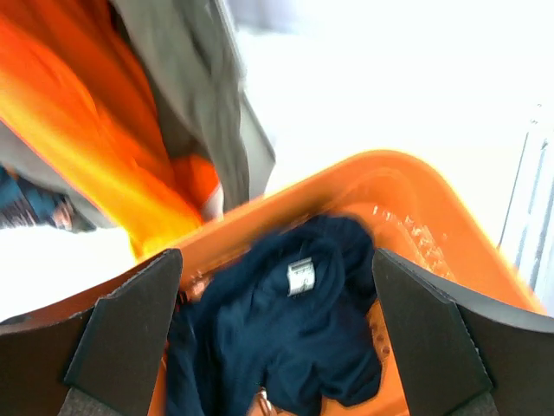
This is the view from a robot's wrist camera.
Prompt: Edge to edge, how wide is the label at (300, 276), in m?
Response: 0.029 meters

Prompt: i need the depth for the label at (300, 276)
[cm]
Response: 37.9 centimeters

